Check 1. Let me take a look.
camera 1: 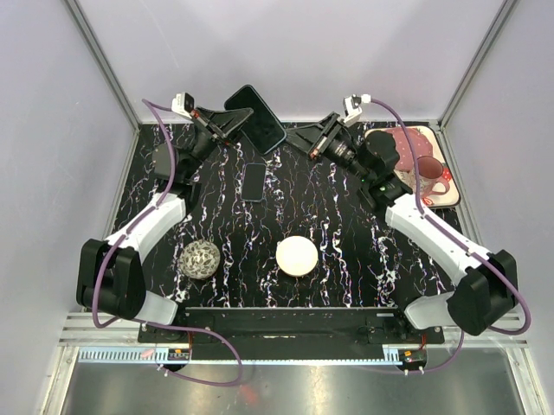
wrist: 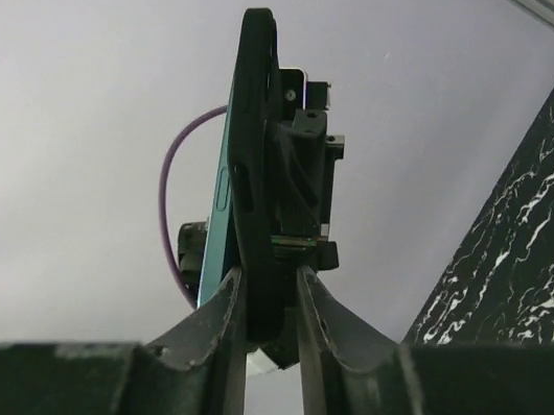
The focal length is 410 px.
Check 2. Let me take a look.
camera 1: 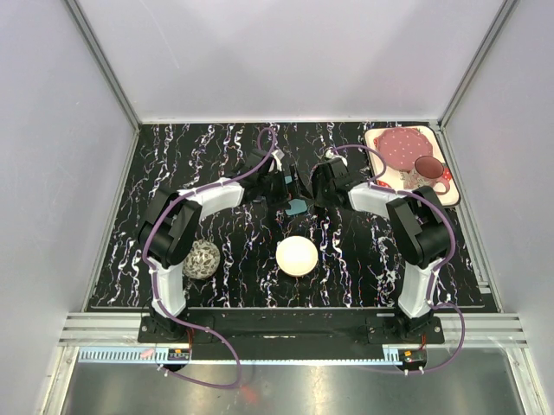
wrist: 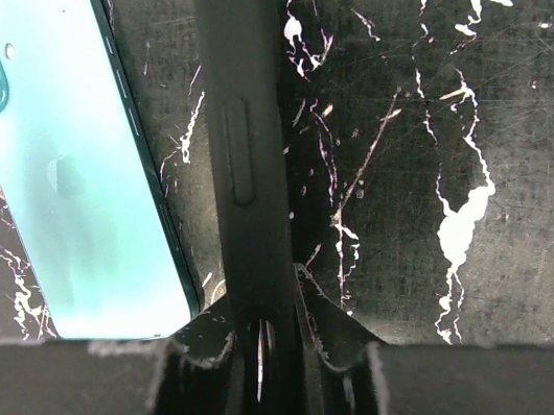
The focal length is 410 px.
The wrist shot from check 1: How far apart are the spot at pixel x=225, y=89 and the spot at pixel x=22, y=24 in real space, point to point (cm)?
33.7 cm.
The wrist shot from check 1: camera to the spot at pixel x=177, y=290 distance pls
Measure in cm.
76.3 cm.
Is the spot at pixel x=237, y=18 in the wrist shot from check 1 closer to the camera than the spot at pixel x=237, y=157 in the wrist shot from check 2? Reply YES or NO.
NO.
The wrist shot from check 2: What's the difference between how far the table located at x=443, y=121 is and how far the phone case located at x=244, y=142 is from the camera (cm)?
5.5 cm.
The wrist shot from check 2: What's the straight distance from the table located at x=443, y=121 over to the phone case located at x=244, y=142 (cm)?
8.1 cm.
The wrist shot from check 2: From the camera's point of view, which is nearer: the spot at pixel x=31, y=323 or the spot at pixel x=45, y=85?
The spot at pixel x=45, y=85.
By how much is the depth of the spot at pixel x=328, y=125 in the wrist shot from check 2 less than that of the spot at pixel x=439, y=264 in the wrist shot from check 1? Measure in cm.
62.5 cm.
